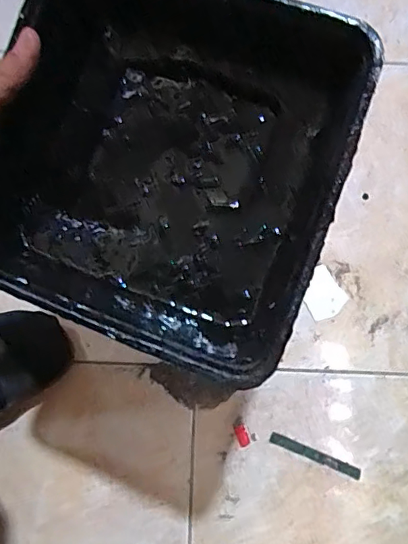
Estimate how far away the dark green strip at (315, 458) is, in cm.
56.8
